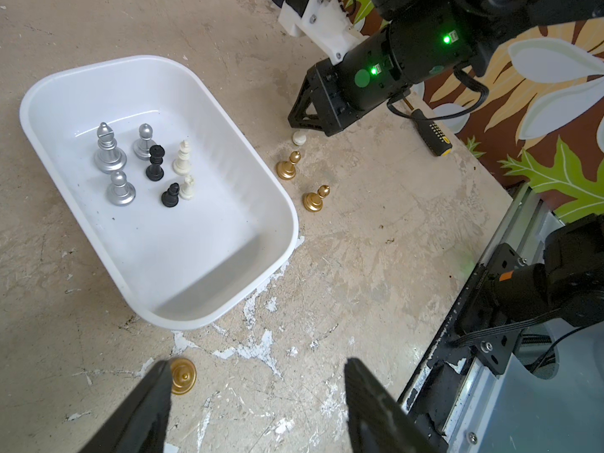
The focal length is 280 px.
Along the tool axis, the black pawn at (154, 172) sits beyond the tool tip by 0.22 m.
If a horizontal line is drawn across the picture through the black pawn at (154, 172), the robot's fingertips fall below it.
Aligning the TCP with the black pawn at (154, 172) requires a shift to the left.
